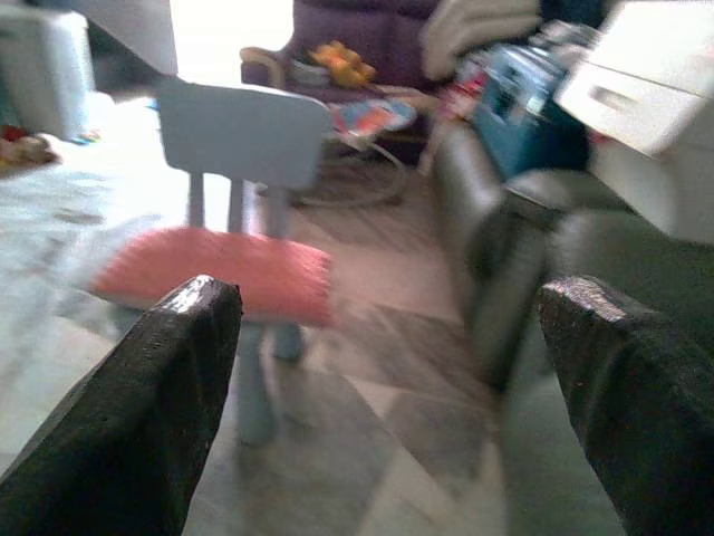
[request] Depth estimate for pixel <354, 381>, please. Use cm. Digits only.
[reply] 110.6
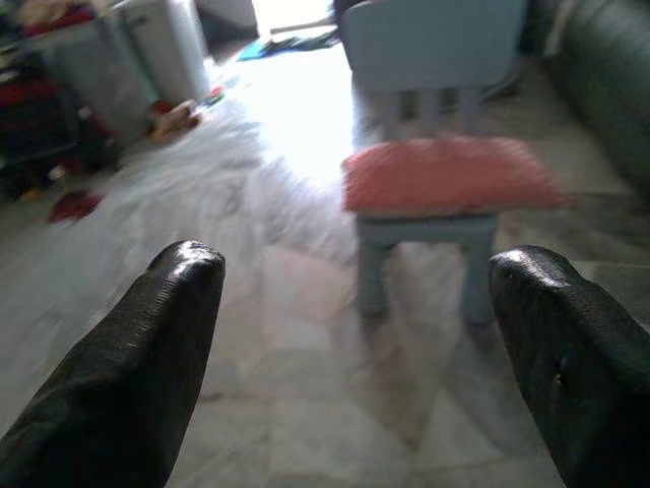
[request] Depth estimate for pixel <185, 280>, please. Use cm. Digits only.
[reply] 8.0
